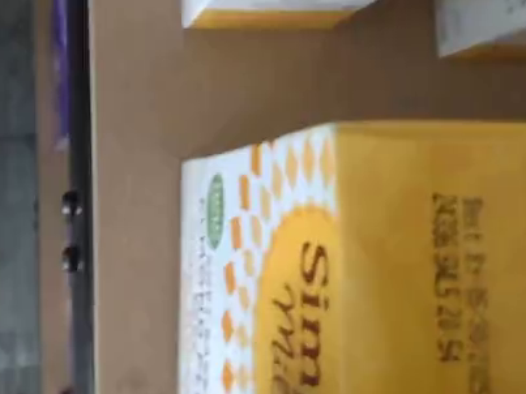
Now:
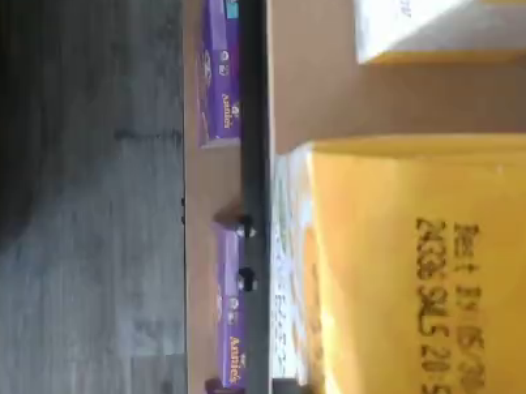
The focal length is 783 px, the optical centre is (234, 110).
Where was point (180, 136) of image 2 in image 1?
[33, 137]
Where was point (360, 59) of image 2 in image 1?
[185, 23]
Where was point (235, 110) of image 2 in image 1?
hidden
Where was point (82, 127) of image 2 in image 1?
out of view
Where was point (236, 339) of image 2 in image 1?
hidden
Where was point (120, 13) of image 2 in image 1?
out of view
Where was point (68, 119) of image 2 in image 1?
out of view
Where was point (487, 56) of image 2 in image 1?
[309, 20]
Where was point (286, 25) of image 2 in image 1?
out of view
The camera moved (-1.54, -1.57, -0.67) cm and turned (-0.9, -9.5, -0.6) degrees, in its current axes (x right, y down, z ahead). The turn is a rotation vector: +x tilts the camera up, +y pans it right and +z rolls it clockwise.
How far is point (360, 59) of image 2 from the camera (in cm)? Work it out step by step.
In image 1: (185, 23)
Lens distortion: small
With the camera's turn undone = (185, 23) rotated by (0.9, 9.5, 0.6) degrees = (316, 10)
Disparity in y = 10 − 59 = -49 px
Pixels from centre = 10 − 110 = -100 px
Depth = (focal length × move down − pixels from centre × move ahead) / disparity = (783 × (-1.57) − (-100) × (-0.67)) / (-49) = (-1229.31 − 67) / (-49) = -1296.31 / (-49) = 26.5 cm
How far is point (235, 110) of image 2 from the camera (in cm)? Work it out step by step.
In image 1: hidden, so can't triangulate
Depth by eye ≈ 71.4 cm
